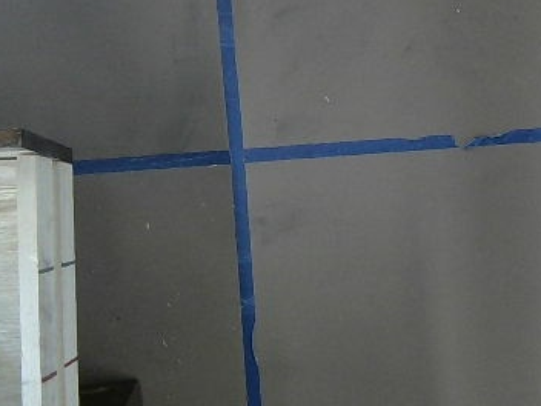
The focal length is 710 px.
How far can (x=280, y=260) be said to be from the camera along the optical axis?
50.9 cm

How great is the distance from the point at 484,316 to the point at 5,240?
12.89 inches

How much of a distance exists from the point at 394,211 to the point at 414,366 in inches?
4.53

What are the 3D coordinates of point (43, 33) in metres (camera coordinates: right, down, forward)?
(-0.154, -0.116, 0.493)

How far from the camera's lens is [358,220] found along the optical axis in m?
0.506

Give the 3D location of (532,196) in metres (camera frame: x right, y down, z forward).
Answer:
(0.188, -0.005, 0.503)

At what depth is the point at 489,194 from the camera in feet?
1.651

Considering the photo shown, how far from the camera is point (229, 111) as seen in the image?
49.8cm

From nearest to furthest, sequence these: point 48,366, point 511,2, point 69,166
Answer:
point 48,366
point 69,166
point 511,2

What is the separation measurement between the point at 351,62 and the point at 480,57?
0.091 meters

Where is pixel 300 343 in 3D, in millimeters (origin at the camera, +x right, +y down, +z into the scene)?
(22, 101, 515)

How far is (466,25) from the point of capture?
19.34 inches

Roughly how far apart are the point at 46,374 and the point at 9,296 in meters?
0.062

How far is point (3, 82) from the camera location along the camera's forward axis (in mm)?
497

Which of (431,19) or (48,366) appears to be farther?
(431,19)

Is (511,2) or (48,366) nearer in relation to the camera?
(48,366)

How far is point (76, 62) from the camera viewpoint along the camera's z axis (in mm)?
495

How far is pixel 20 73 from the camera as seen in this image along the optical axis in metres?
0.496

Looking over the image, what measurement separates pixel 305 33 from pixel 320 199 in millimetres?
116

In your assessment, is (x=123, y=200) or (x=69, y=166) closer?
(x=69, y=166)

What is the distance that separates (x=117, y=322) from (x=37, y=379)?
0.557ft

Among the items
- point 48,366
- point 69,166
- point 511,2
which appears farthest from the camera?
point 511,2

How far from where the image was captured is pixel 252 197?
50.4 cm
